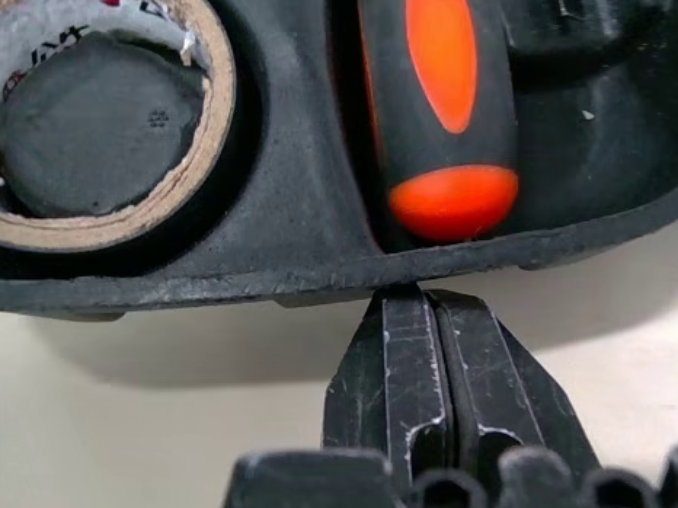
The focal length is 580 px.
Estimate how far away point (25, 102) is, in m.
0.105
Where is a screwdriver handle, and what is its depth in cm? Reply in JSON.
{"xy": [441, 99], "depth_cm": 9.6}
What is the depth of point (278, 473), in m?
0.051
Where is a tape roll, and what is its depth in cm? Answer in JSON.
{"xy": [69, 99], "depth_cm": 10.8}
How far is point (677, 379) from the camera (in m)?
0.112
